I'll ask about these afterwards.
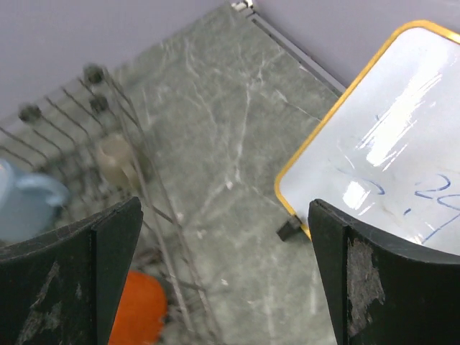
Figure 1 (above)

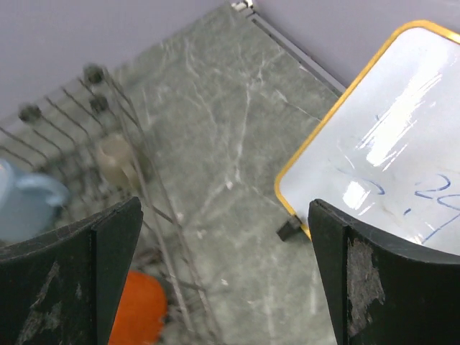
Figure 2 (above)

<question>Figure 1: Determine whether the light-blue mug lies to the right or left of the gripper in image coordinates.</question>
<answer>left</answer>
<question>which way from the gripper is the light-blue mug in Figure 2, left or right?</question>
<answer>left</answer>
